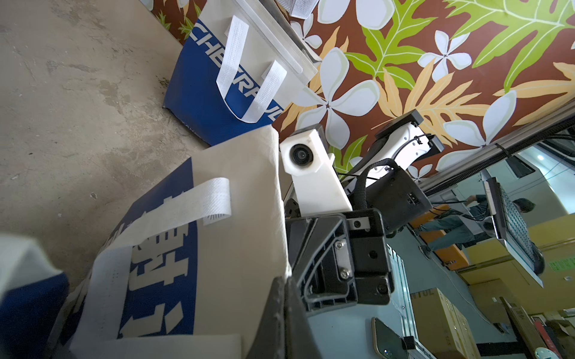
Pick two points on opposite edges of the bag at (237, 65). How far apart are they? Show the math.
True span ≈ 24.7 cm
Opposite edges: (185, 125), (276, 21)
Apparent span = √((276 - 185)² + (125 - 21)²) = 138 px
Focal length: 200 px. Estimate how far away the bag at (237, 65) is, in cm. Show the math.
Depth = focal length · true span / apparent span = 200 · 24.7 / 138 = 35.8 cm
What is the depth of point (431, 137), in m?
0.37
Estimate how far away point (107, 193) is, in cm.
28.6
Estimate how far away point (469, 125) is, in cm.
51.9
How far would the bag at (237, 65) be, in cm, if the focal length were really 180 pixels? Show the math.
Depth = focal length · true span / apparent span = 180 · 24.7 / 138 = 32.2 cm
